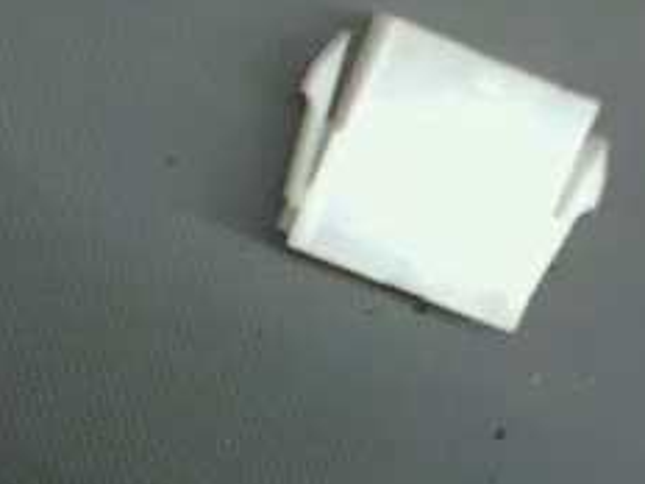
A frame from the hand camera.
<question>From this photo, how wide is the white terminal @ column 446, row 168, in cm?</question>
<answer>Around 3.0 centimeters, I'd say.</answer>
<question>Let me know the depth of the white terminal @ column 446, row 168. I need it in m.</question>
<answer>About 0.167 meters.</answer>
